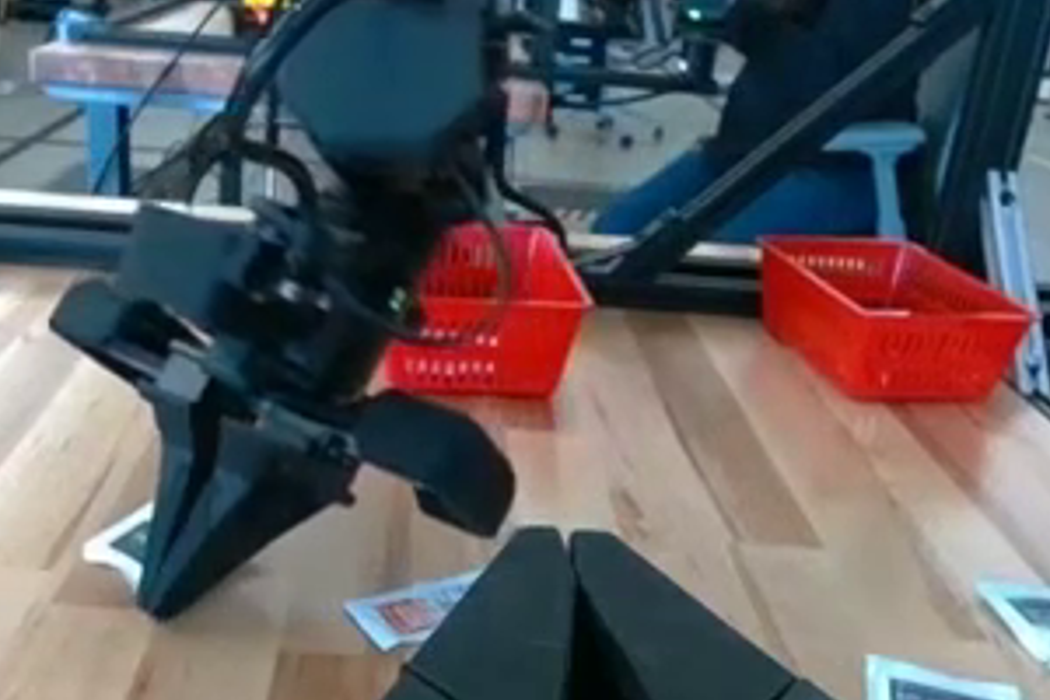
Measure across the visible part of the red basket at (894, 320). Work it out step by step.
Physical size ≈ 15.8 cm
Opposite edges: (764, 320), (1030, 320)
Size in the image = 1030 − 764 = 266 px
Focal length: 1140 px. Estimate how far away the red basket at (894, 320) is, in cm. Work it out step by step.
Distance = focal length × physical size ÷ size in the image = 1140 × 15.8 ÷ 266 = 67.7 cm
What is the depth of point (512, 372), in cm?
60.9
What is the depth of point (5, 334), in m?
0.644
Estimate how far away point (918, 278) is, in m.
0.737
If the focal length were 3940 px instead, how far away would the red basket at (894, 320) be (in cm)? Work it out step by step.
Distance = focal length × physical size ÷ size in the image = 3940 × 15.8 ÷ 266 = 234.0 cm
